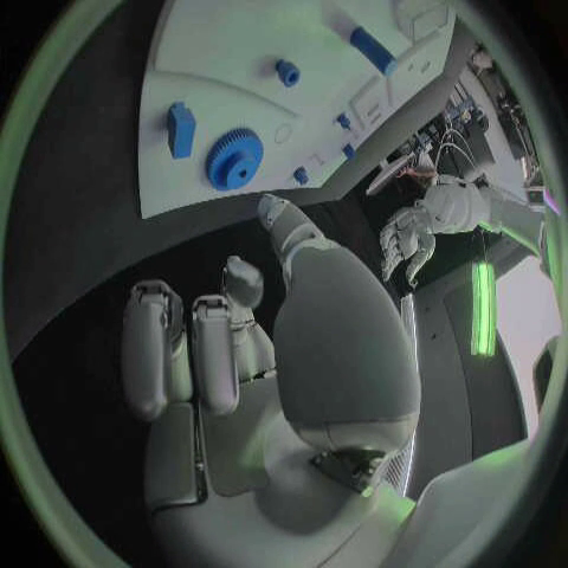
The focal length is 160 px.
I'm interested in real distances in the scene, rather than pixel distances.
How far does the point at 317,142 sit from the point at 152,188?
22.4 centimetres

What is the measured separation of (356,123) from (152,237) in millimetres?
341

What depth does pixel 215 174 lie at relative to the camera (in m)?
0.126

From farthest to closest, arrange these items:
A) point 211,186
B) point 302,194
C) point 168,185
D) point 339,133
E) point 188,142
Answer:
point 302,194, point 339,133, point 211,186, point 168,185, point 188,142

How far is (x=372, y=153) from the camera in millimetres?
388

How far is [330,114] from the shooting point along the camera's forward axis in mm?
157

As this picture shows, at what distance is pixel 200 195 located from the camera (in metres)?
0.156

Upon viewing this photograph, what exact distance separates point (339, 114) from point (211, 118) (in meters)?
0.176

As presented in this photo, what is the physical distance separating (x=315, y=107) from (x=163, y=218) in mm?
203

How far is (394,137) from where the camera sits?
35.1 centimetres

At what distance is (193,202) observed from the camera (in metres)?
0.158

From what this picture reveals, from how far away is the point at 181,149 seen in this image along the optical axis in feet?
0.236

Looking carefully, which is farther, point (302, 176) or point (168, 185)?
point (302, 176)

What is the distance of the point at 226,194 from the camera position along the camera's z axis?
18.8 centimetres

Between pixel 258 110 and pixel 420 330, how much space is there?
8.342 ft

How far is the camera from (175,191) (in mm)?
126

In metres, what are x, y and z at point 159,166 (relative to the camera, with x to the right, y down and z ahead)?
(-0.098, -0.077, 0.095)

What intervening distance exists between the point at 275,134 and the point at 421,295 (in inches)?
123.79

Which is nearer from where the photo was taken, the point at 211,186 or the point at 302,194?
the point at 211,186

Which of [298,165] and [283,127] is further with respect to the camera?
[298,165]

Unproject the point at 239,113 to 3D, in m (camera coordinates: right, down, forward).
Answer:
(-0.033, -0.112, 0.100)

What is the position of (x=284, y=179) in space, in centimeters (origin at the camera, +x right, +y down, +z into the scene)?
(0.8, -14.2, 24.8)

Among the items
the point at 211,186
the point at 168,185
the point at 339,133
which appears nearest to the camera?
the point at 168,185
